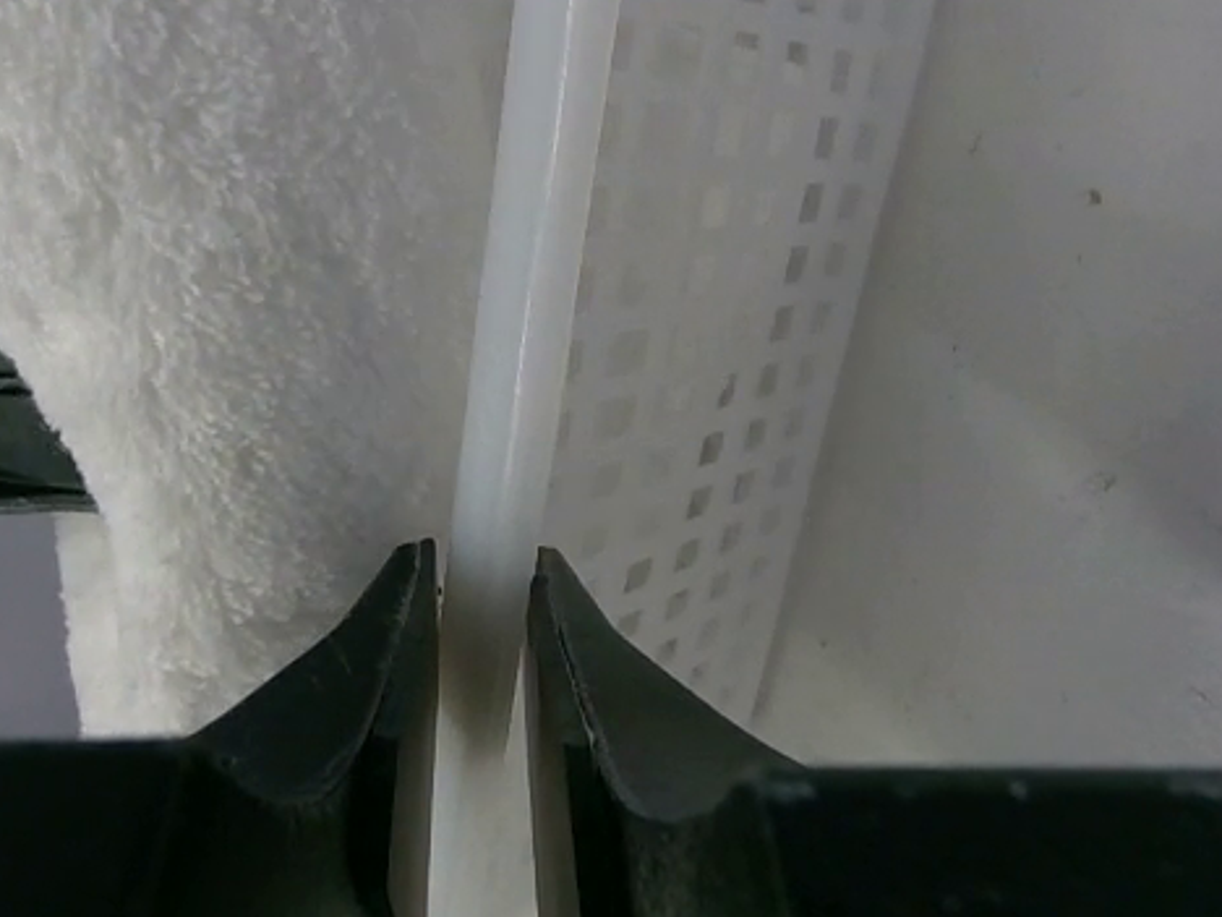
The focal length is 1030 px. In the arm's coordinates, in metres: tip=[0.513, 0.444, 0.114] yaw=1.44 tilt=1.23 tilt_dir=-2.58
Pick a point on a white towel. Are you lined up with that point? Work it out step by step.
White towel: at (173, 40)
Spot straight below the gripper: (640, 544)
Offset right in the image ≈ 0.017 m, ignoring height (the point only appears left of the landing spot because of the viewpoint)
Offset up in the image ≈ 0.063 m
Image right, in the arm's axes = (cos(yaw), sin(yaw)) = (cos(1.44), sin(1.44)) = (0.130, 0.991)
Image up, in the arm's axes = (-sin(yaw), cos(yaw)) = (-0.991, 0.130)
Move = offset right · image right + offset up · image up = 0.017 · (0.130, 0.991) + 0.063 · (-0.991, 0.130) = (-0.060, 0.025) m
New position = tip + move = (0.513, 0.444) + (-0.060, 0.025) = (0.453, 0.469) m
Distance to move = √((-0.060)² + 0.025²) = 0.065 m
Lined up (within 0.02 m)? 0.065 ≥ 0.02, so no
